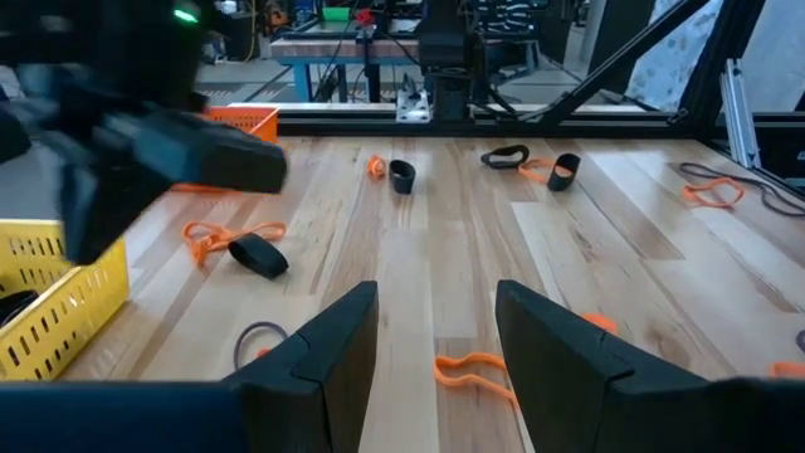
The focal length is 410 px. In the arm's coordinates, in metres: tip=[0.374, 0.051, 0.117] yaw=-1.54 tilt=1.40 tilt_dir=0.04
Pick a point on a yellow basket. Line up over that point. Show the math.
Yellow basket: at (48, 332)
Going straight down, the gripper lands: below the picture
Offset right in the picture ≈ -0.214 m
Offset up in the picture ≈ 0.082 m
Picture right, in the arm's axes = (cos(yaw), sin(yaw)) = (cos(-1.54), sin(-1.54)) = (0.031, -1.000)
Picture up, in the arm's axes = (-sin(yaw), cos(yaw)) = (1.000, 0.031)
Move = offset right · picture right + offset up · picture up = -0.214 · (0.031, -1.000) + 0.082 · (1.000, 0.031) = (0.075, 0.217) m
New position = tip + move = (0.374, 0.051) + (0.075, 0.217) = (0.449, 0.268) m
Distance to move = √(0.075² + 0.217²) = 0.230 m
Lined up before the move (within 0.02 m)? 0.230 ≥ 0.02, so no
